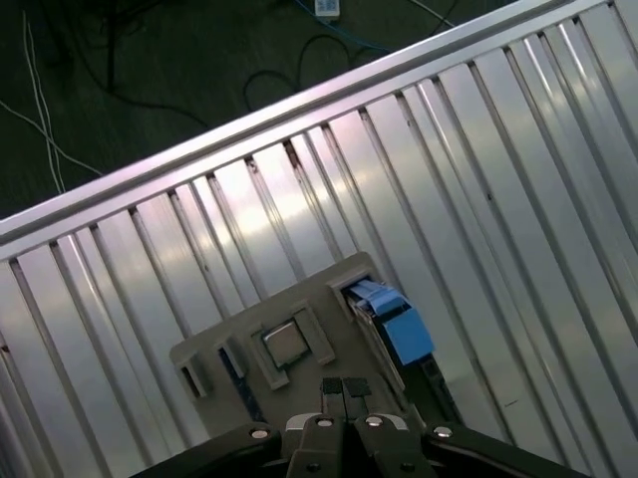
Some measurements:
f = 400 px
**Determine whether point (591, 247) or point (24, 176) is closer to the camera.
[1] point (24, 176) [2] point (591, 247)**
2

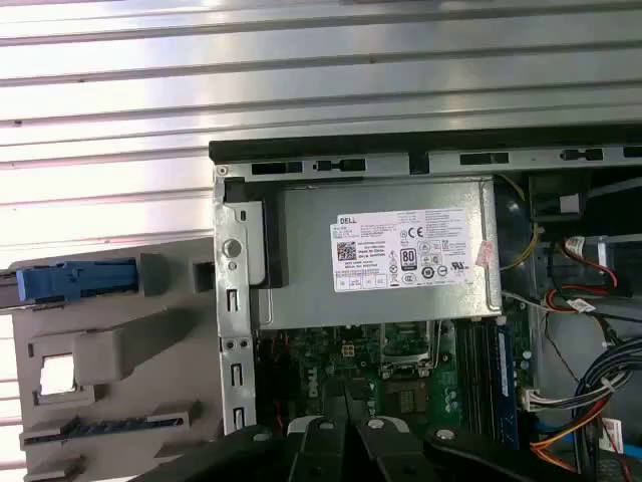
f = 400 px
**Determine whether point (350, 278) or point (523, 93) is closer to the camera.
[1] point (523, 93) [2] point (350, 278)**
2

